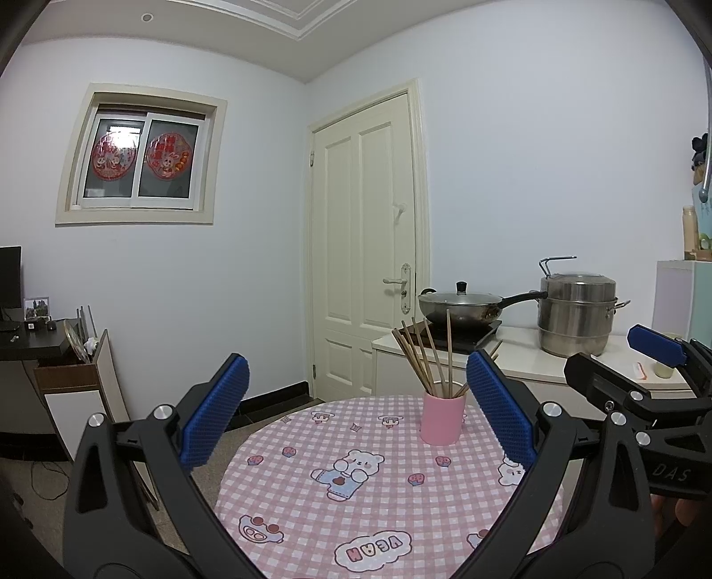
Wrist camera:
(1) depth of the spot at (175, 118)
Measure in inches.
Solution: 49.6 inches.
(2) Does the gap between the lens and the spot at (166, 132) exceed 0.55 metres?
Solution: Yes.
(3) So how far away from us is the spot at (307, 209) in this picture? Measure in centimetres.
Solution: 188.0 centimetres.
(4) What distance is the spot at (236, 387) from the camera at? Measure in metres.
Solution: 0.096 metres.
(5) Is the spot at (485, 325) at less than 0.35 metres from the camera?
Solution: No.
